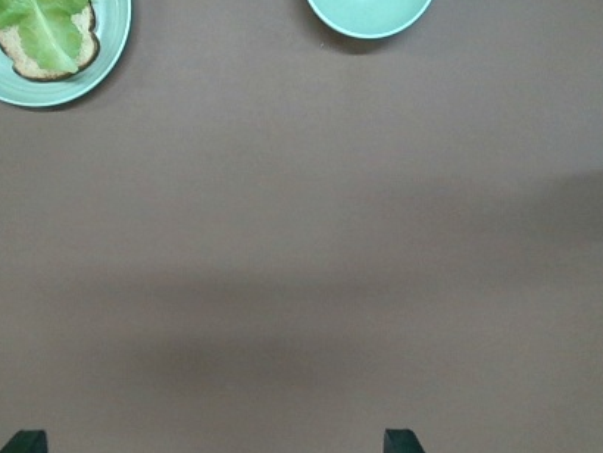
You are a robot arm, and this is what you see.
The spot at 137,302 to the spot at 350,296, how far, in cm? Round it. Format: JSON
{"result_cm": 24}
I need the actual distance from the spot at 168,159 to the spot at 436,108, not the on-screen one. Use cm. Round it. Format: JSON
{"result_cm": 29}
Need depth of the spot at 575,122 from the camera. Use cm. Round it. Format: JSON
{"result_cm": 64}
The spot at 436,108 is how far from the camera, in cm? Round it. Format: JSON
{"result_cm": 62}
Estimate the camera's range to the spot at 350,296. Use cm. Round it. Format: JSON
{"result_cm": 64}
Estimate how far the spot at 466,372 lies from the spot at 575,122 in the physical scene. Use cm. Round it. Format: JSON
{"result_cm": 30}
What's the distance to the spot at 168,159 from the camera position, in cm? Round it. Format: JSON
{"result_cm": 60}
Tell me if the spot at 466,372 is nearer to the camera than 100 centimetres. Format: JSON
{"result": true}
